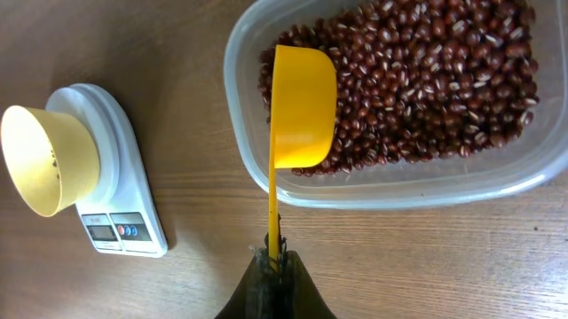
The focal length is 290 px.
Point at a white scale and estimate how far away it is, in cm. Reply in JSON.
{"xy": [117, 211], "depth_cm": 35.2}
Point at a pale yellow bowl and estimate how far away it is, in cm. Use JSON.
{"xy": [51, 141], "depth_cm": 27.3}
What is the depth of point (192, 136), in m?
0.295
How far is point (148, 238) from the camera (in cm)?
33.9
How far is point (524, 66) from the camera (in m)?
0.128
